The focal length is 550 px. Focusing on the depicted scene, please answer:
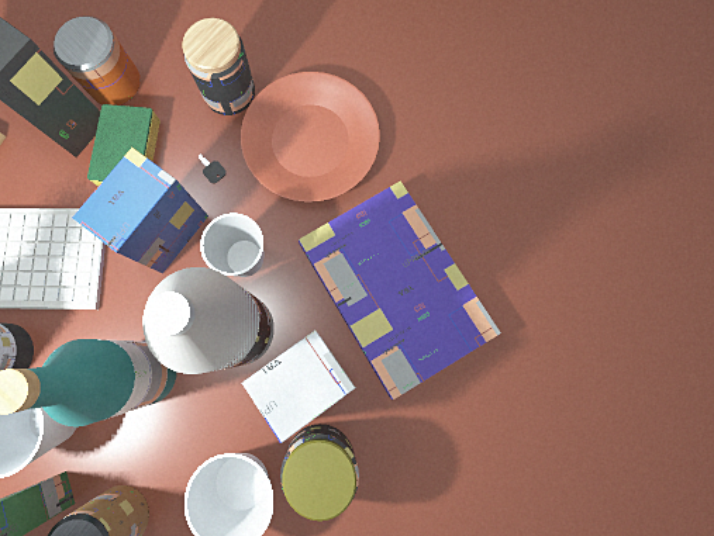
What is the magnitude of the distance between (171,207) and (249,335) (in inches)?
7.45

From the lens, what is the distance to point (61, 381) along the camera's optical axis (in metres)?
0.417

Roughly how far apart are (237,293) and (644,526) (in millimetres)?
544

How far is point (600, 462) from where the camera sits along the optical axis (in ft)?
2.239

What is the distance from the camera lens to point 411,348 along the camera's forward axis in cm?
65.8

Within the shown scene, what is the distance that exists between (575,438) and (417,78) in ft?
1.611

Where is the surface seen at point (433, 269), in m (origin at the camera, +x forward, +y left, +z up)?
(0.673, -0.090, 0.000)

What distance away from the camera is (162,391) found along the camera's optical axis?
62.8 cm

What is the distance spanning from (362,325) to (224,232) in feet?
0.650

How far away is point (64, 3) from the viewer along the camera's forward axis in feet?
2.396

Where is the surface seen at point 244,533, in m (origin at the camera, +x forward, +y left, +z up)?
(0.590, 0.119, -0.276)

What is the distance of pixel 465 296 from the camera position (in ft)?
2.198

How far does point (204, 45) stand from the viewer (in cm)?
59.5

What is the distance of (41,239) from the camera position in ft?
2.179
